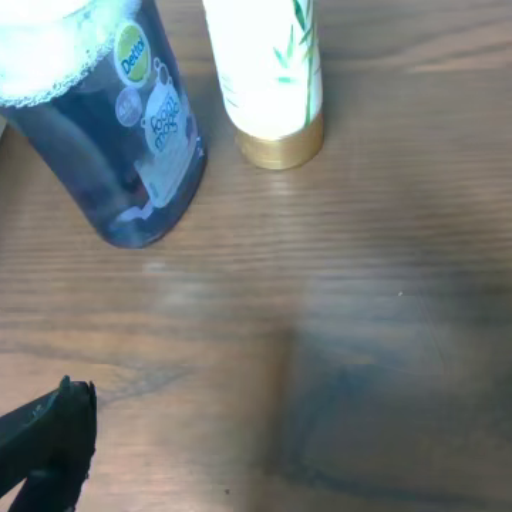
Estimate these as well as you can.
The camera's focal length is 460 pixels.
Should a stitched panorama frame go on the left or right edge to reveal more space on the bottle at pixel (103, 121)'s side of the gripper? left
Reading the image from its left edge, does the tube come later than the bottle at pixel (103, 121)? yes
